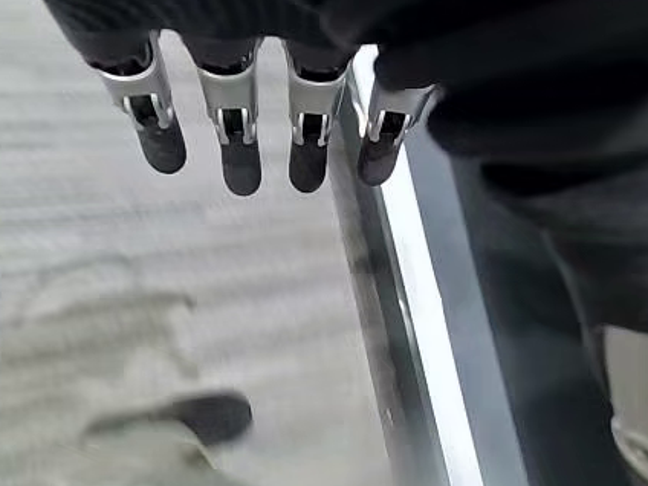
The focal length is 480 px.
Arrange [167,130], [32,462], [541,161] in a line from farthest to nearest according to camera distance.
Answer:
1. [32,462]
2. [167,130]
3. [541,161]

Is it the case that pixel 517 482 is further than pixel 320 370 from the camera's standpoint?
No

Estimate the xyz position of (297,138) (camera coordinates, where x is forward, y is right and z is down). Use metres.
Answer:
(0.172, -0.010, -0.038)

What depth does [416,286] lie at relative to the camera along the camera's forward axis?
504 millimetres

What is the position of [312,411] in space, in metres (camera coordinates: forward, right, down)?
(0.566, -0.014, 0.202)

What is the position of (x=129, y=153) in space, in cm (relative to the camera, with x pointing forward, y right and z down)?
(55.1, -22.7, -10.4)

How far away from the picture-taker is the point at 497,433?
488 millimetres

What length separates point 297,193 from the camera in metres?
0.603

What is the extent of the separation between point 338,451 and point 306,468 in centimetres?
4.3

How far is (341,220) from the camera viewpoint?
61.6 centimetres

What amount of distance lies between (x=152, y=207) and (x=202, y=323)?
0.147m

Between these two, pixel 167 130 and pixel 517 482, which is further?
pixel 517 482

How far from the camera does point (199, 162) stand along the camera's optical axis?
574 mm

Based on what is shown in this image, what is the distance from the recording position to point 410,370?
51.1 cm

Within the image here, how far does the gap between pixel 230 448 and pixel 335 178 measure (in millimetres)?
351

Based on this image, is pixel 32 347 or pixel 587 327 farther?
pixel 32 347

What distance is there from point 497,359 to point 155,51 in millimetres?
478

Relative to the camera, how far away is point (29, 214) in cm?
50.9

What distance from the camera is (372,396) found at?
0.593 metres

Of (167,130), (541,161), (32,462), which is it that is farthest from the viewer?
(32,462)

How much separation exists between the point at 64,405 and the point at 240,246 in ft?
0.826

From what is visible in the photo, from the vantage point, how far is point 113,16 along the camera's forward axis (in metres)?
0.081

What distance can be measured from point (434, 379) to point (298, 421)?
17.5 cm
